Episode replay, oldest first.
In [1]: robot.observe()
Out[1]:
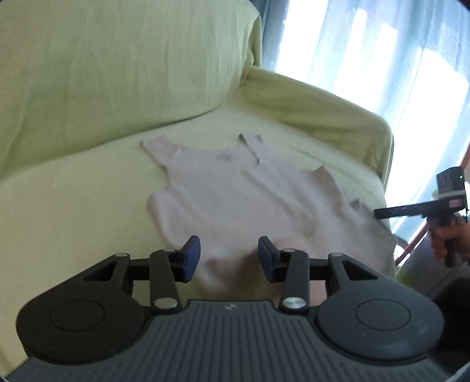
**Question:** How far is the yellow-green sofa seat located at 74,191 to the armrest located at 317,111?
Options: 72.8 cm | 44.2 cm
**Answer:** 72.8 cm

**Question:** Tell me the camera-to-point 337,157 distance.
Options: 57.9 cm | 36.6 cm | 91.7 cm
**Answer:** 57.9 cm

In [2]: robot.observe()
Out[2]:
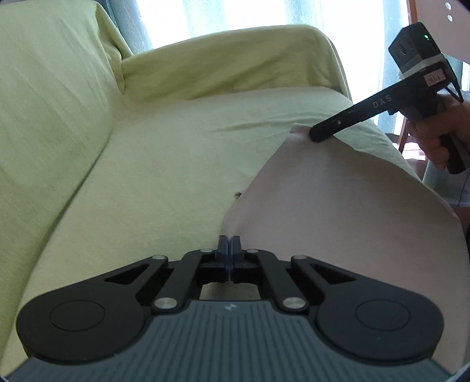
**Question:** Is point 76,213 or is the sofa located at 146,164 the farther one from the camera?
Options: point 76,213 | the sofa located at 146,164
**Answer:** the sofa located at 146,164

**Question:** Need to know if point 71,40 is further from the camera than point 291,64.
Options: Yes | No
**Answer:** No

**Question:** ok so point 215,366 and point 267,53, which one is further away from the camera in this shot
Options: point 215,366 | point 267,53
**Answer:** point 267,53

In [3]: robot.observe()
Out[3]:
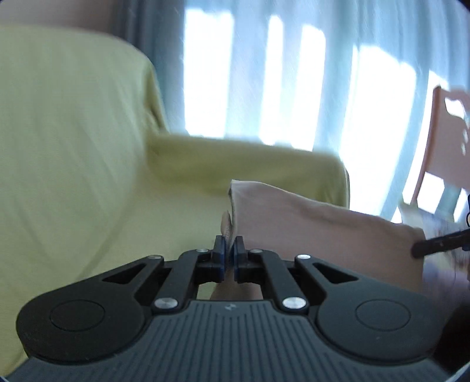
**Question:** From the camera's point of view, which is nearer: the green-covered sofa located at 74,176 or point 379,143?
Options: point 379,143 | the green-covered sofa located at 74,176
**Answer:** the green-covered sofa located at 74,176

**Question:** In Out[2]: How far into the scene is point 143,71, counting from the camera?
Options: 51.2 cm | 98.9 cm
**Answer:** 51.2 cm

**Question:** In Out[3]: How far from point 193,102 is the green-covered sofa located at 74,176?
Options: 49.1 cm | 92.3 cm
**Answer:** 49.1 cm

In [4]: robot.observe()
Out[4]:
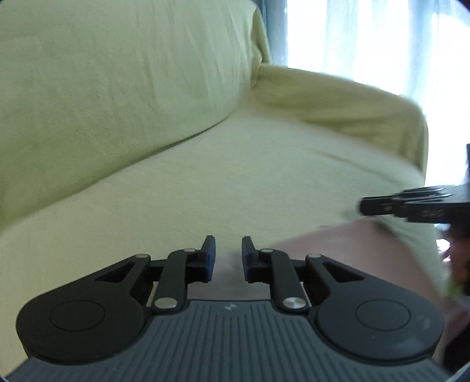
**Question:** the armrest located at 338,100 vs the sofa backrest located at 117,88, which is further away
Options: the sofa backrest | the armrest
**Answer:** the armrest

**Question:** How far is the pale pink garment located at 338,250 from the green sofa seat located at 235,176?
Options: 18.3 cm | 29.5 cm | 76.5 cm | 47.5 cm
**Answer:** 18.3 cm

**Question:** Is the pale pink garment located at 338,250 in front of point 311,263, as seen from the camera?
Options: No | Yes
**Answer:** No

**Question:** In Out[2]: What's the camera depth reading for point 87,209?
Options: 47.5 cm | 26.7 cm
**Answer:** 26.7 cm

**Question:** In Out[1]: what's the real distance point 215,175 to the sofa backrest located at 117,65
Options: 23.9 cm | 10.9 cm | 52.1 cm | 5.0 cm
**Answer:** 23.9 cm

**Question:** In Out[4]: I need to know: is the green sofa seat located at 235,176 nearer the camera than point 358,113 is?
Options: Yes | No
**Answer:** Yes

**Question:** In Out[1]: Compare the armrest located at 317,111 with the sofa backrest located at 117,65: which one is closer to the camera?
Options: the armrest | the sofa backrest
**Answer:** the sofa backrest

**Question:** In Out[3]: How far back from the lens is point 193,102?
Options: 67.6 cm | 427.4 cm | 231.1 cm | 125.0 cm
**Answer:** 67.6 cm

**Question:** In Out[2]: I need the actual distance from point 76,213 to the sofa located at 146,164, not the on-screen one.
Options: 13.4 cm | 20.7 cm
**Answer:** 13.4 cm

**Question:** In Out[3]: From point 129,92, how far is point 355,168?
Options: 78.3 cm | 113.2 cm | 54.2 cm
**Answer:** 78.3 cm

